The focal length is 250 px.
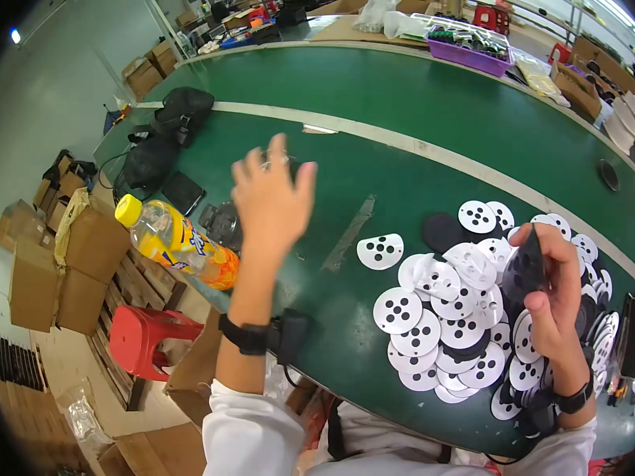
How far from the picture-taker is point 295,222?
0.25m

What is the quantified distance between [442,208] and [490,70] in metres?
0.52

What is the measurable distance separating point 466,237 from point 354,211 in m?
0.17

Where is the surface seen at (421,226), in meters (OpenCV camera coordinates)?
(0.149, -0.016, 0.330)

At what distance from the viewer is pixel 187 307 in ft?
3.95

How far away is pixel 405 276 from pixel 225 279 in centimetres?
25.3

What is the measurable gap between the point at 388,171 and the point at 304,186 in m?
0.18

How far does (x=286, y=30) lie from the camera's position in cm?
91.0

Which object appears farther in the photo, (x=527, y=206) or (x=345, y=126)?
(x=345, y=126)

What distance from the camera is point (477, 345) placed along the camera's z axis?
222 millimetres

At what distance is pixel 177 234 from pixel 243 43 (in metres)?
1.14

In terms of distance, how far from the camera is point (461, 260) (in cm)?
28.4

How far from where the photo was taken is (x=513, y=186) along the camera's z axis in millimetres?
317

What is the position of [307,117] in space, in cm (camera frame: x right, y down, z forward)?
(-2.3, -26.1, 48.8)

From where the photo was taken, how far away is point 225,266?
13.02 inches

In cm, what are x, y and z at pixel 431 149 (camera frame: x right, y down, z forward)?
(20.4, -16.0, 38.7)

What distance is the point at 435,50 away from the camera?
0.48 m

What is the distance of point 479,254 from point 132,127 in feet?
3.01

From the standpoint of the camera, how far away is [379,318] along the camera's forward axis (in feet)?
0.95
